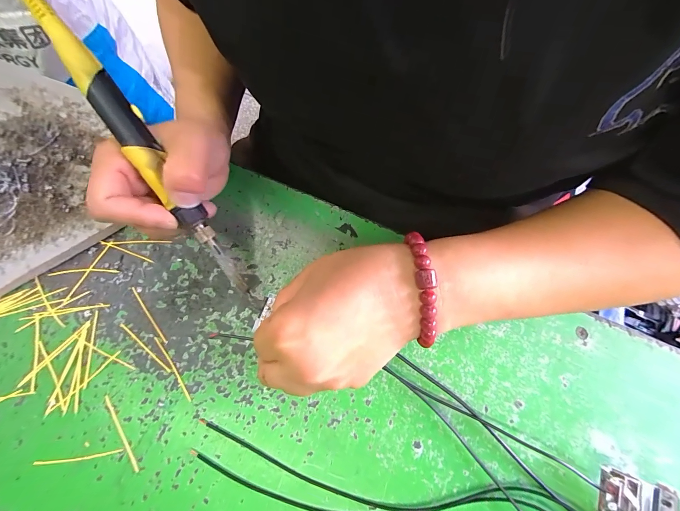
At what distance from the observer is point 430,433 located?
0.649 feet

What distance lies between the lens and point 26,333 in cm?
21.2

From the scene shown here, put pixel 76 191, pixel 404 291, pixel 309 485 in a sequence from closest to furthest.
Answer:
pixel 404 291
pixel 309 485
pixel 76 191

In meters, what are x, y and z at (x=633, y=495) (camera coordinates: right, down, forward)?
(0.169, 0.138, 0.170)

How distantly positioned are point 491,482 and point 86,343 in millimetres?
289

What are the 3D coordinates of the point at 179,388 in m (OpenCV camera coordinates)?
(-0.110, 0.091, 0.202)

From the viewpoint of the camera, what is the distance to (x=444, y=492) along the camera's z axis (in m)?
0.186

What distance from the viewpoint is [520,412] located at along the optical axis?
0.205 meters

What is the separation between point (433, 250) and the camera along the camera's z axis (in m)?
0.162

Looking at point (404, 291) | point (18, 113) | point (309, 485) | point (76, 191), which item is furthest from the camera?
point (18, 113)

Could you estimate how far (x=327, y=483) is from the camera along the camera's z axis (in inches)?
7.33

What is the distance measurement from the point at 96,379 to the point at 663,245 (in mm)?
355

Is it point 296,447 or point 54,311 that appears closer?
point 296,447

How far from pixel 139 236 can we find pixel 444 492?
0.291m

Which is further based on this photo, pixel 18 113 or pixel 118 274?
pixel 18 113

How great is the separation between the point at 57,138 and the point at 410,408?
36.5cm

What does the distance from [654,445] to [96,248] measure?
43.1 cm

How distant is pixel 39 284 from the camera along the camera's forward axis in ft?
0.736

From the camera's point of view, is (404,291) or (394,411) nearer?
(404,291)

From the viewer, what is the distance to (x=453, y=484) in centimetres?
18.7

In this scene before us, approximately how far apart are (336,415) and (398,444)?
0.045 metres

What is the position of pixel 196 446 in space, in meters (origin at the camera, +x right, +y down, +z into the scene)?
(-0.093, 0.123, 0.191)

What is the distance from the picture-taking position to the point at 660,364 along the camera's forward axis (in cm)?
22.2
